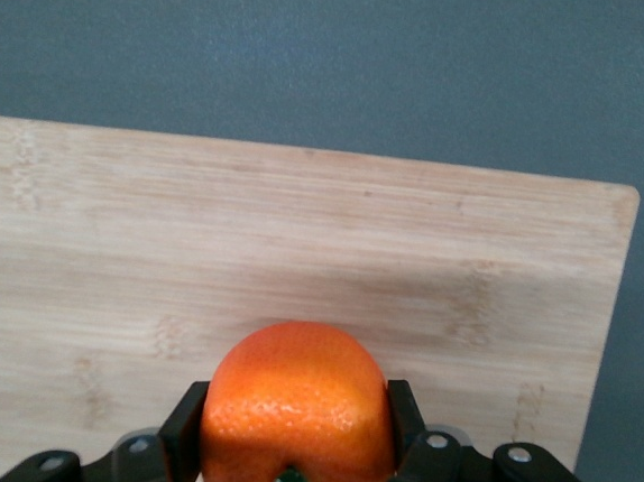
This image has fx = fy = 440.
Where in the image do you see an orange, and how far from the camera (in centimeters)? (291, 396), 12.2 cm
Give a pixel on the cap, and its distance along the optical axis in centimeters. This photo doesn't show any cap.
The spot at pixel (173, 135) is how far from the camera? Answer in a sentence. The distance from the camera to the spot at pixel (173, 135) is 16.9 cm.
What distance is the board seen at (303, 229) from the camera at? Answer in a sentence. The camera is separated from the board seen at (303, 229) by 17.1 cm.
